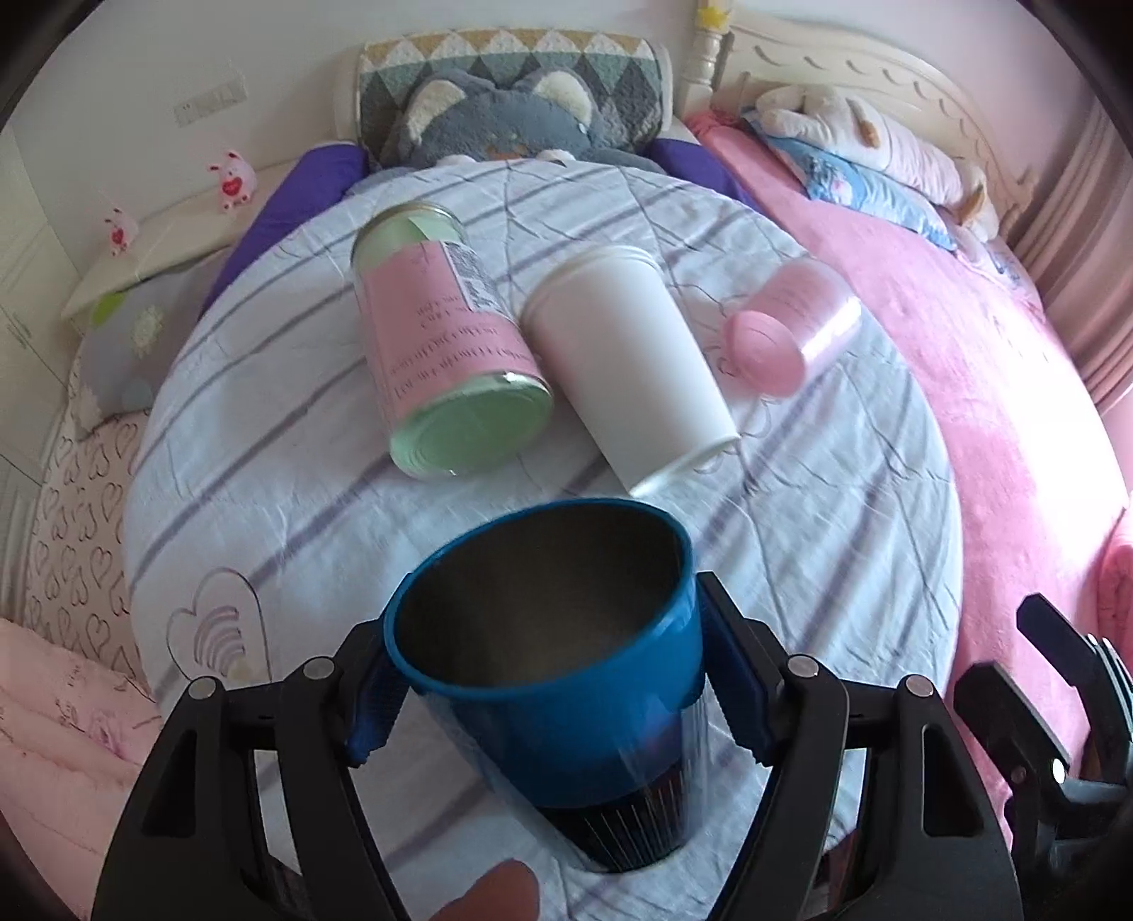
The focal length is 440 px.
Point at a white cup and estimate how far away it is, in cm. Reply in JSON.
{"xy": [627, 355], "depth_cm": 16.3}
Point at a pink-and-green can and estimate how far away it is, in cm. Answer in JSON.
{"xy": [447, 348], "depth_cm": 14.6}
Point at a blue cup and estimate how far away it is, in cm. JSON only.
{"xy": [567, 681], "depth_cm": 6.4}
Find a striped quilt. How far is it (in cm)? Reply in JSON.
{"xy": [284, 511], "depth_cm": 17.4}
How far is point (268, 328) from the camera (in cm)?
22.5
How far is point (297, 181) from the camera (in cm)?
58.1
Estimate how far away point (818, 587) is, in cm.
17.5
